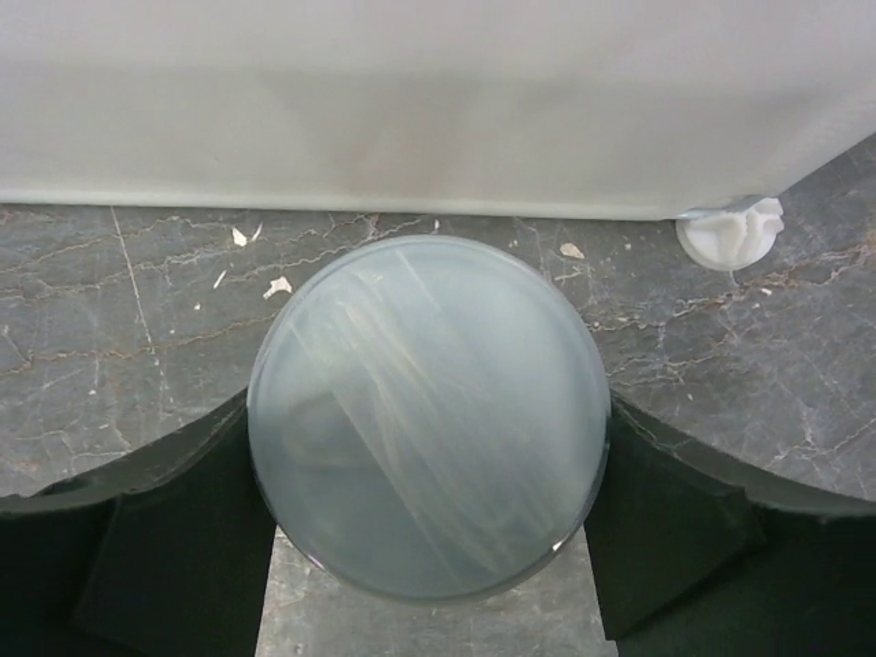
Let's figure out how wide the pale translucent lid is.
A. 7.2 centimetres
B. 3.4 centimetres
C. 4.9 centimetres
D. 10.5 centimetres
A.
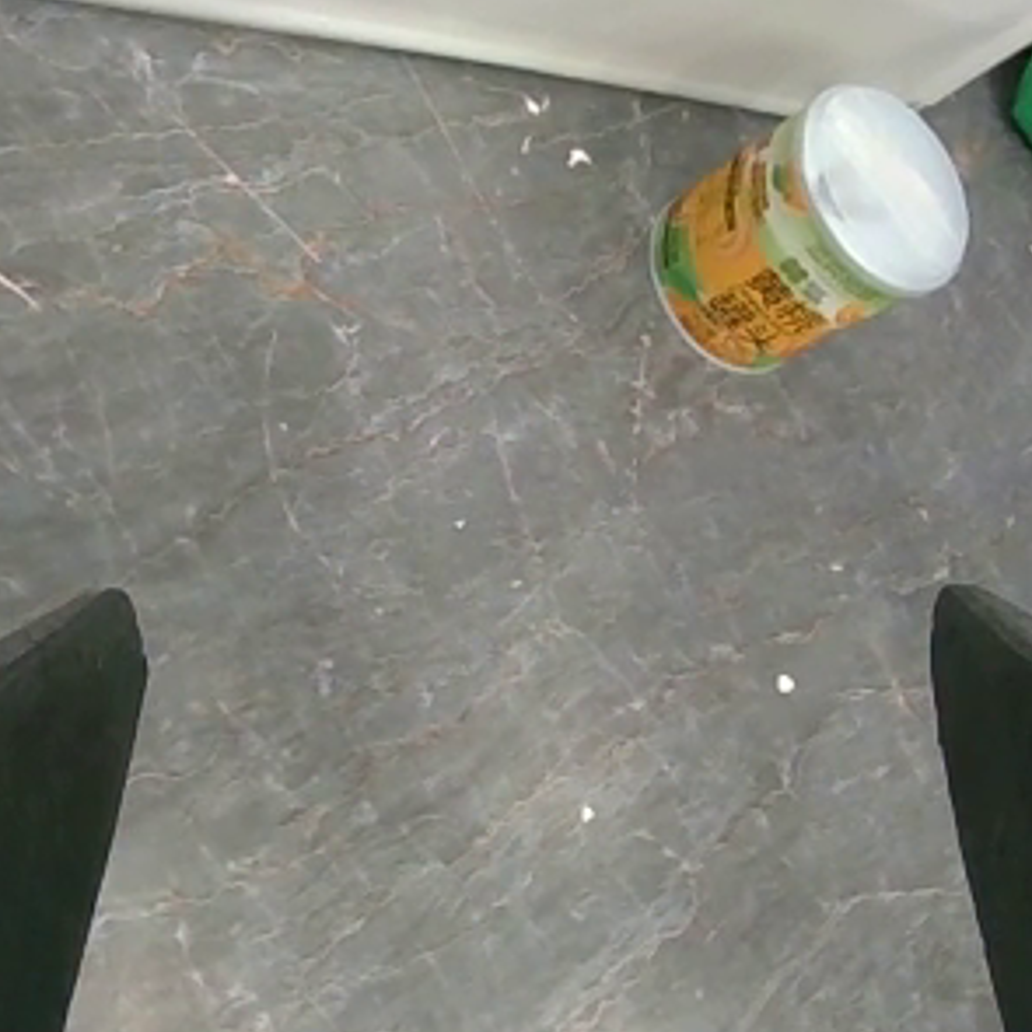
Let's figure out how wide the labelled can is.
A. 6.8 centimetres
B. 11.9 centimetres
A.
